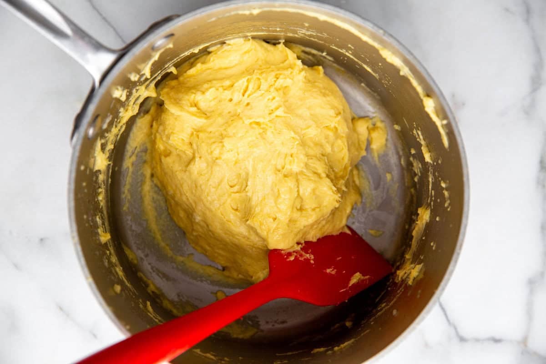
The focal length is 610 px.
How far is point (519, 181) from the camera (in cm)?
41.1
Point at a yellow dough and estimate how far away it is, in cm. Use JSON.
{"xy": [256, 153], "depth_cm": 37.5}
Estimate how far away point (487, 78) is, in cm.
40.5
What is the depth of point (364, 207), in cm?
41.9
